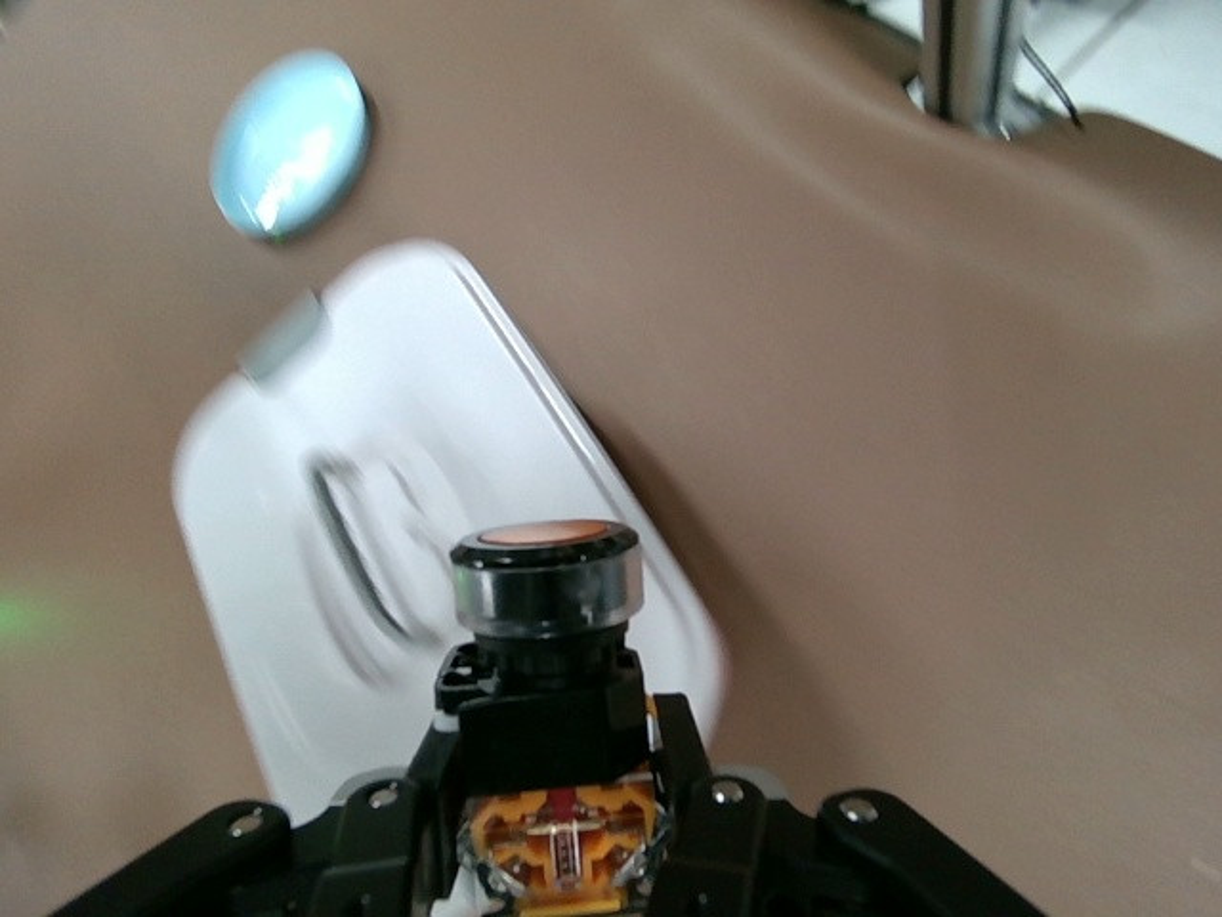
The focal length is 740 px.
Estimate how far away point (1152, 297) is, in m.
0.414
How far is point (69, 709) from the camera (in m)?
0.668
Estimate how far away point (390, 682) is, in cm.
36.3
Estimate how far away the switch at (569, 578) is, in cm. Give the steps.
True size ≈ 3.4 cm
Edges: (452, 586), (641, 574)
Size in pixels = sqrt((641 - 452)^2 + (586 - 574)^2) = 189 px
Distance = focal length * true size / size in pixels = 740 * 3.4 / 189 = 13.3 cm
